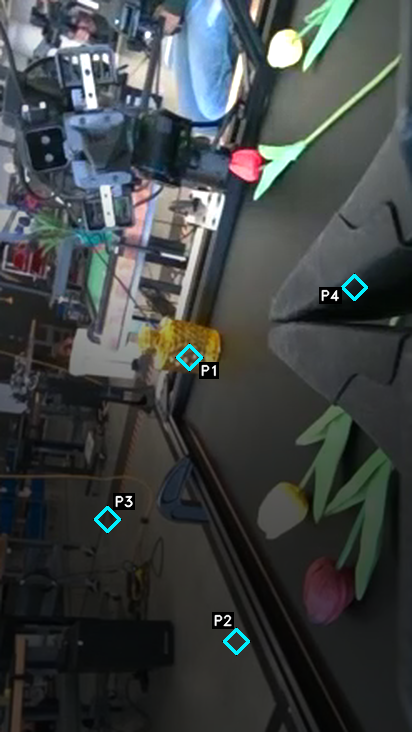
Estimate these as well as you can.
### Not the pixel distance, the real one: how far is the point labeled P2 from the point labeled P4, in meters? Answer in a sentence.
In the real scene, the point labeled P2 and the point labeled P4 are separated by 2.69 metres, point to point.

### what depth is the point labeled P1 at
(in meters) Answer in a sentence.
The distance between the lens and the point labeled P1 is 0.70 metres.

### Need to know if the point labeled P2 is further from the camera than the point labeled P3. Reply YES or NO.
NO

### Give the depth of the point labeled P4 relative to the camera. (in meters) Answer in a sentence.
The camera's distance to the point labeled P4 comes out to 0.08 metres.

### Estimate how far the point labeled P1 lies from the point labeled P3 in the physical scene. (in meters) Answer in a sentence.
The distance separating the point labeled P3 and the point labeled P1 is roughly 5.11 metres.

